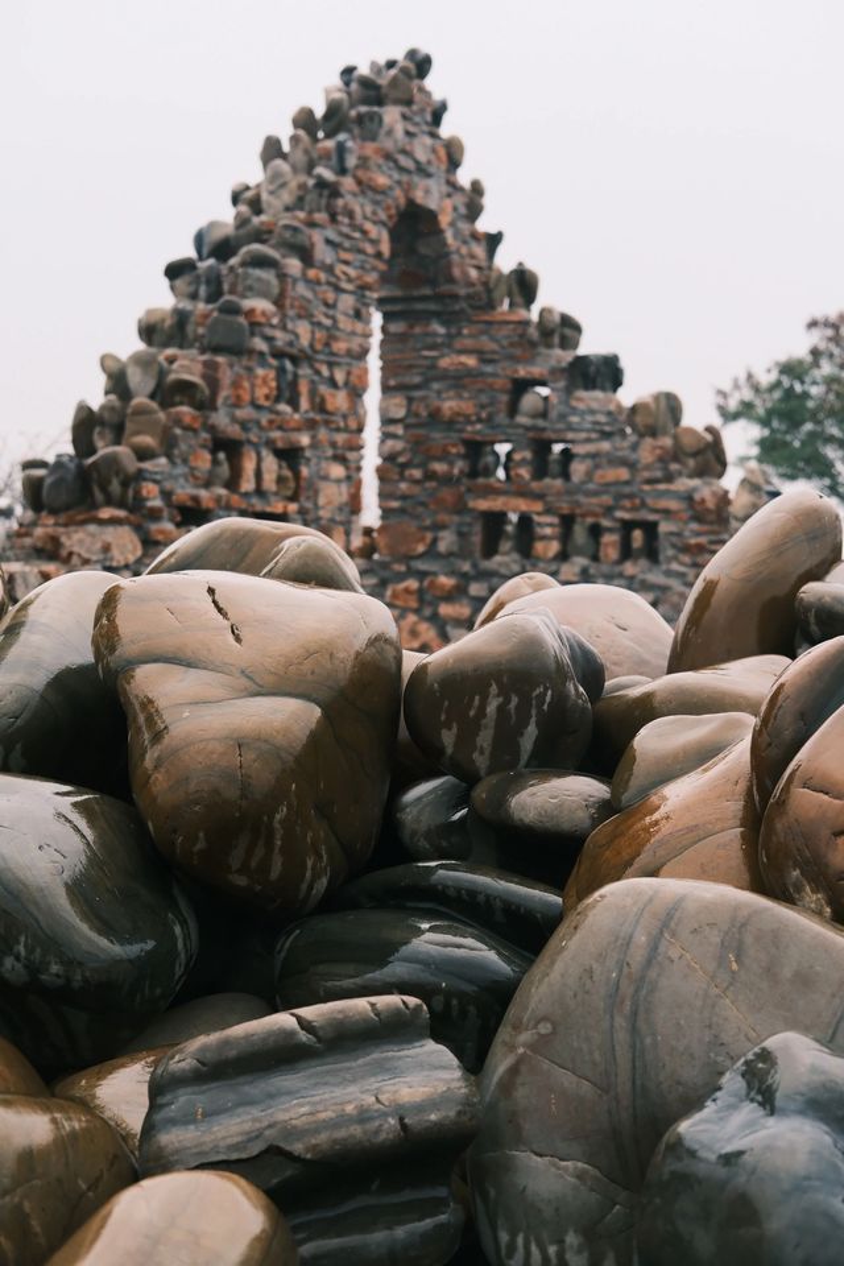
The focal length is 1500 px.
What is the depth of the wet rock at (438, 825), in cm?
222.5
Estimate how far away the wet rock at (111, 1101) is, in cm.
169.9
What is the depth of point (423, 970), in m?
1.871
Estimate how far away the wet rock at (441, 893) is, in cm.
199.9
